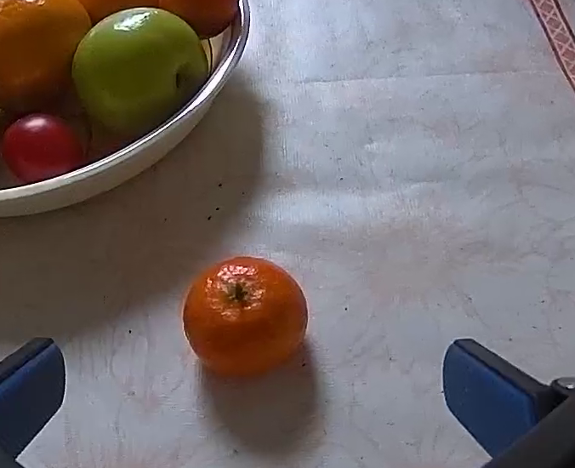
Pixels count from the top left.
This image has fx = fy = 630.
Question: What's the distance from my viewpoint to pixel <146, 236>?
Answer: About 23.8 cm

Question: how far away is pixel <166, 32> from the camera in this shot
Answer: About 23.0 cm

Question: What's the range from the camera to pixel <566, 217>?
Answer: About 23.8 cm

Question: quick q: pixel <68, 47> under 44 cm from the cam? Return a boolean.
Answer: True

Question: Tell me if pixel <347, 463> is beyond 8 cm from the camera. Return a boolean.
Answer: True

